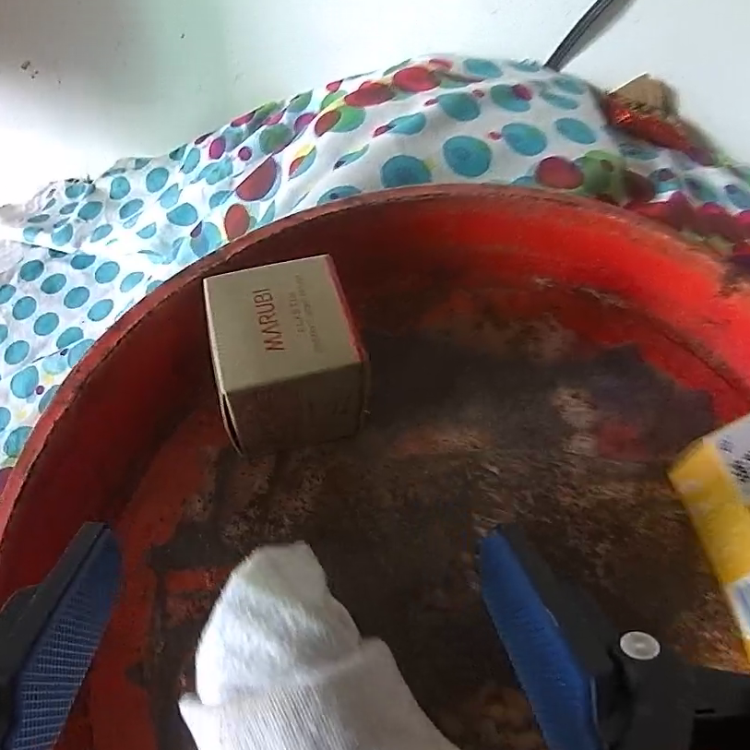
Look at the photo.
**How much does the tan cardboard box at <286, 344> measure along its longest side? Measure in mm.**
60 mm

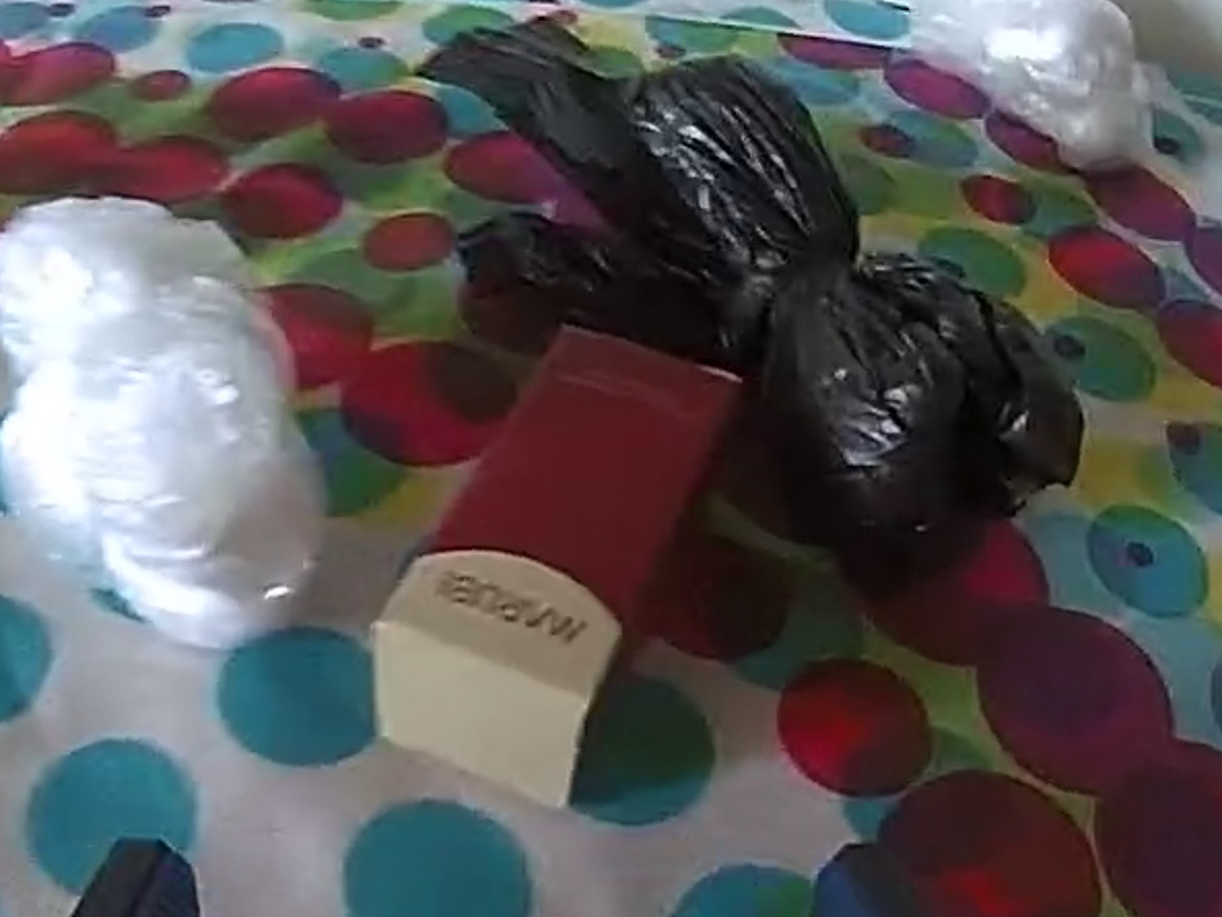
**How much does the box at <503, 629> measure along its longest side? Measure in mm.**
65 mm

